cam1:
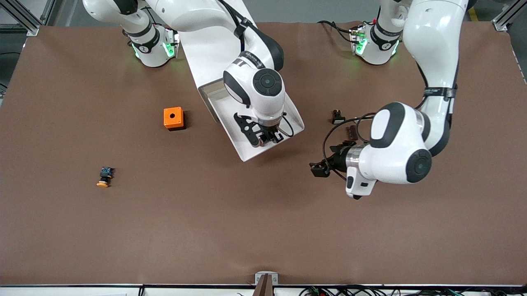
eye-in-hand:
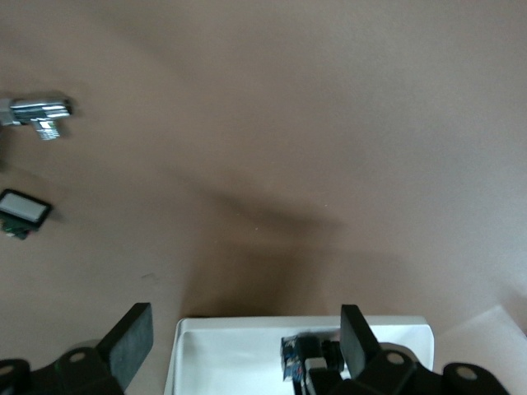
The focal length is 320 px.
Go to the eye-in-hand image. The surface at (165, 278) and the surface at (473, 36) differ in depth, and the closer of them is the surface at (473, 36).
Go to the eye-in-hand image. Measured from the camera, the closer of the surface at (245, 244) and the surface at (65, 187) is the surface at (65, 187).
